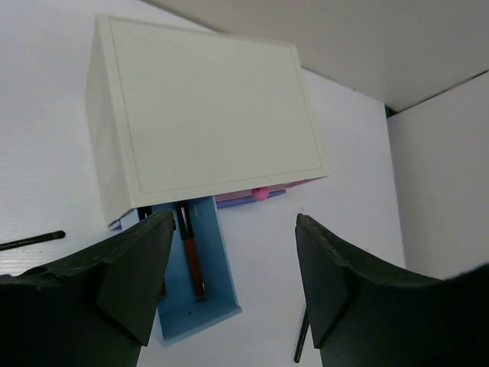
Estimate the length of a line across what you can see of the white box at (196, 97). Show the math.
Physical size ≈ 17.2 cm
Endpoints: (182, 27), (217, 194)
Size in pixels = √((217 - 182)² + (194 - 27)²) = 171 px
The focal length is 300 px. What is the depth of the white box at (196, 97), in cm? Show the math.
Depth = focal length × physical size / size in pixels = 300 × 17.2 / 171 = 30.2 cm
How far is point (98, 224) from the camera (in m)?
0.365
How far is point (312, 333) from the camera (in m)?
0.112
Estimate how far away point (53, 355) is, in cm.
6.4
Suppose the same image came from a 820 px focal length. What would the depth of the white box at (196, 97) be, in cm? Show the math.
Depth = focal length × physical size / size in pixels = 820 × 17.2 / 171 = 82.5 cm
